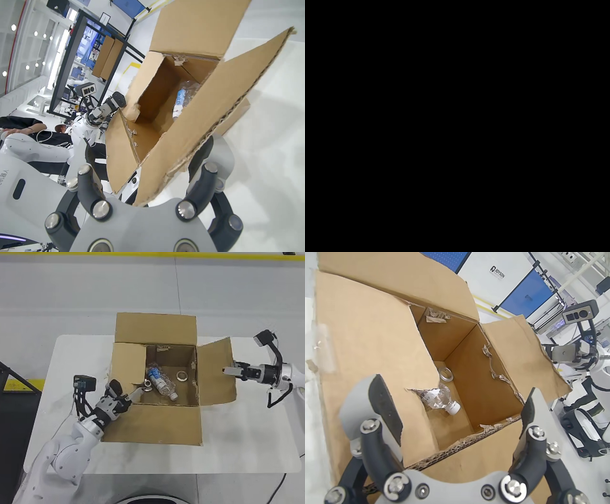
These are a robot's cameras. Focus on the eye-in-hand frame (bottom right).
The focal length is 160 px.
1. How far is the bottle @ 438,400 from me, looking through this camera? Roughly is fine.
0.34 m
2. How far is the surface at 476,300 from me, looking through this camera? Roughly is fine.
2.94 m
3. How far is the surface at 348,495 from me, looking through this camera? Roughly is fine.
0.07 m
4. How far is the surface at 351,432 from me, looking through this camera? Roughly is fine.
0.08 m
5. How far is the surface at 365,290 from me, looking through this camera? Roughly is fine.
0.20 m
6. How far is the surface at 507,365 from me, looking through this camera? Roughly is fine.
0.35 m
